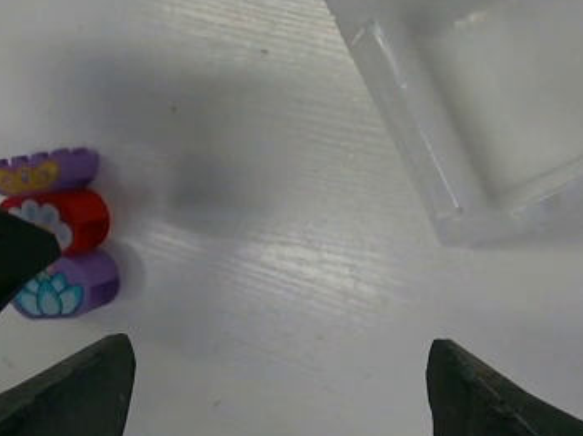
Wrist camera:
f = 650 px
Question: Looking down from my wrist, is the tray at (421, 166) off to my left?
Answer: no

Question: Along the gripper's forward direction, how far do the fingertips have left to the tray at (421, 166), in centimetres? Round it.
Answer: 15 cm more.

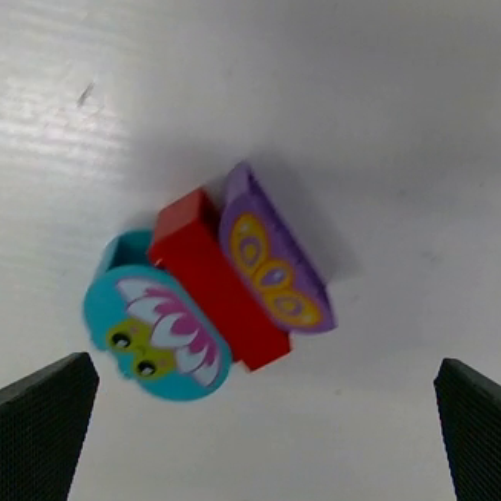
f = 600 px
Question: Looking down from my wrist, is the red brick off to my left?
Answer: yes

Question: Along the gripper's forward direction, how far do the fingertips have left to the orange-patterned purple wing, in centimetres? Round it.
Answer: 6 cm more.

